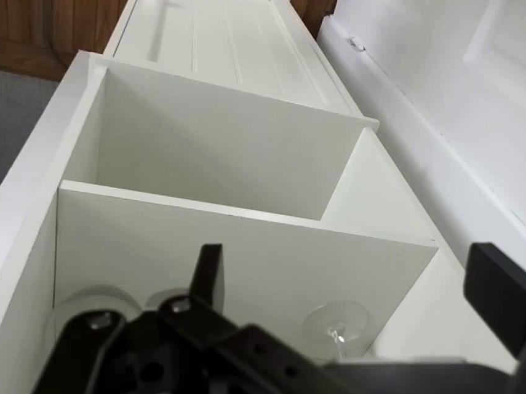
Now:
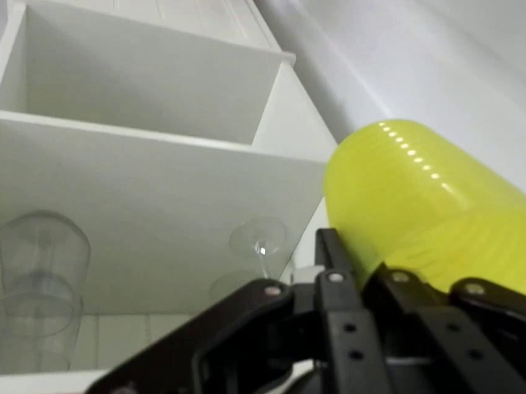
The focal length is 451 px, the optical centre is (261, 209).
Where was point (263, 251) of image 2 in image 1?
[341, 338]
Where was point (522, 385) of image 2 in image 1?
on the gripper
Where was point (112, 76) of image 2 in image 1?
[185, 139]
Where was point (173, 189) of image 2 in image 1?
[245, 269]
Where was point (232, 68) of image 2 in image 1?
[310, 133]
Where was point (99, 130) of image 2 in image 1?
[172, 204]
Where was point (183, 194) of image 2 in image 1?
[256, 275]
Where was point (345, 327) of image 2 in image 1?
on the gripper
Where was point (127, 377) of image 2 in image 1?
on the gripper
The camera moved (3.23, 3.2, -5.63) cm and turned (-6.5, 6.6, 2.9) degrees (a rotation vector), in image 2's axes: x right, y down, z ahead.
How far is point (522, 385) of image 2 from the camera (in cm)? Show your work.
In image 1: it moves with the camera, so can't triangulate
Depth ≈ 7.8 cm
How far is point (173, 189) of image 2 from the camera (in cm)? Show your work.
In image 1: (245, 269)
Lens distortion: small
Without the rotation = (245, 269) rotated by (6.5, -6.6, -2.9) degrees = (195, 220)
Parallax in y = 220 - 189 = 31 px
Pixels from centre = 220 - 209 = 11 px
Depth = (focal length * move down - pixels from centre * move ahead) / parallax = (451 * 3.2 - 11 * (-5.63)) / 31 = (1443.2 - (-61.93)) / 31 = 1505.13 / 31 = 48.6 cm
